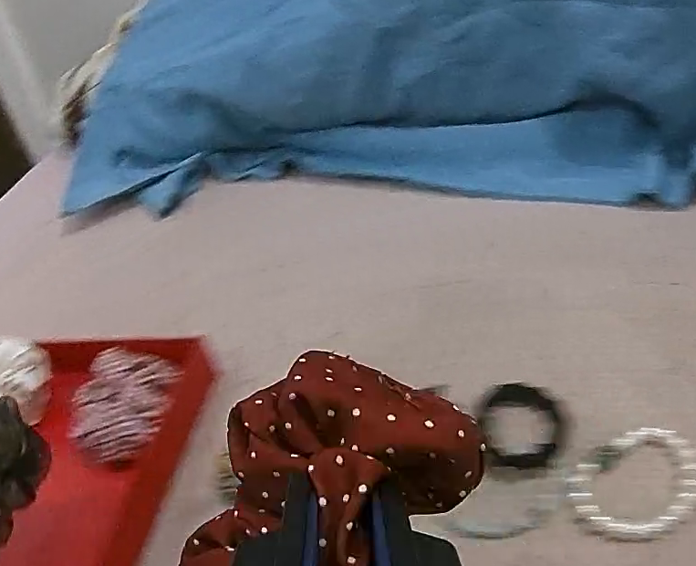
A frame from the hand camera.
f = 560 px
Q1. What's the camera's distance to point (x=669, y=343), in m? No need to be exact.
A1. 0.31 m

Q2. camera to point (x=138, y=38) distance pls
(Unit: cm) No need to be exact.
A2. 72 cm

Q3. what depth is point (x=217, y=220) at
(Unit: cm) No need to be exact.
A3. 56 cm

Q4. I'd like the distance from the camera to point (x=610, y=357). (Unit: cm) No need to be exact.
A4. 31 cm

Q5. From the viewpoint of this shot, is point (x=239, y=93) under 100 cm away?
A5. yes

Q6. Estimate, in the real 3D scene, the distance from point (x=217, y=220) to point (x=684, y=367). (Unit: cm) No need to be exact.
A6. 44 cm

